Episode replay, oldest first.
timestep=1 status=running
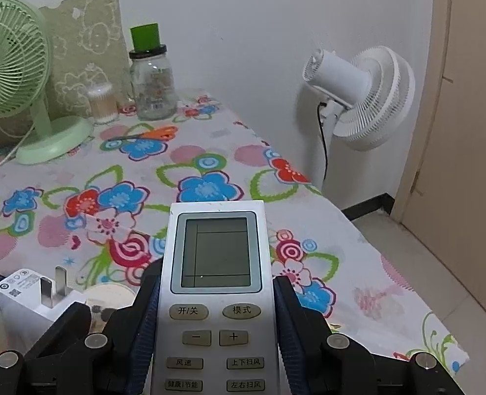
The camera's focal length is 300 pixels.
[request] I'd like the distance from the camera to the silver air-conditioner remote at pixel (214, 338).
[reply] The camera is 95 millimeters from the silver air-conditioner remote at pixel (214, 338).
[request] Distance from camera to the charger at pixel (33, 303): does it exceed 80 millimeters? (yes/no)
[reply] Yes.
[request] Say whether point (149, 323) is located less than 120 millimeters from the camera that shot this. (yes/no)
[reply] Yes.
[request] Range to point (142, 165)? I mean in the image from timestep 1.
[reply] Close to 421 millimeters.
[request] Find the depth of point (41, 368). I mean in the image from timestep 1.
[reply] It's about 60 millimeters away.
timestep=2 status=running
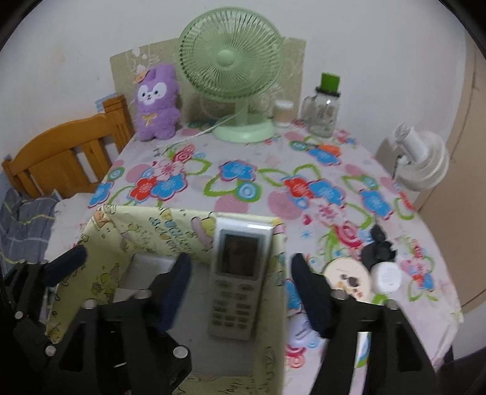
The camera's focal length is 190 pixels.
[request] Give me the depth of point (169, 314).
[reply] The depth is 73 millimeters.
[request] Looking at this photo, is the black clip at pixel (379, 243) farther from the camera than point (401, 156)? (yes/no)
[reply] No.
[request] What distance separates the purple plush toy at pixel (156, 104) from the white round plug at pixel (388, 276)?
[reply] It's about 594 millimeters.
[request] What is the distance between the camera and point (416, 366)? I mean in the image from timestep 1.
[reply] Estimated at 63 millimeters.
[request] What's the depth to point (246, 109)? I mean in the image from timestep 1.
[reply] It's roughly 787 millimeters from the lens.
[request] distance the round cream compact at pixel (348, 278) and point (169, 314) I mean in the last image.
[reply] Roughly 218 millimeters in a straight line.
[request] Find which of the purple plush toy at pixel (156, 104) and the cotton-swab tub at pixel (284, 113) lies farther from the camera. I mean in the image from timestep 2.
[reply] The cotton-swab tub, it's more distant.
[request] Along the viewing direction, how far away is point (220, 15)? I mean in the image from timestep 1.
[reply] About 615 millimeters from the camera.
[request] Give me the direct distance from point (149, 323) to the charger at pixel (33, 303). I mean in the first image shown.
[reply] They're about 69 millimeters apart.
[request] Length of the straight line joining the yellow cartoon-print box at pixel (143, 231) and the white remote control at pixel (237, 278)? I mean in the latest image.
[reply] Around 113 millimeters.
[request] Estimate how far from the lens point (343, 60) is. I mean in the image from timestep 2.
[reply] Its depth is about 444 millimeters.
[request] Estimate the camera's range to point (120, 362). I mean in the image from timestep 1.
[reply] Around 67 millimeters.
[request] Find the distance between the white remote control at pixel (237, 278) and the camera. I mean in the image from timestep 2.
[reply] Approximately 145 millimeters.
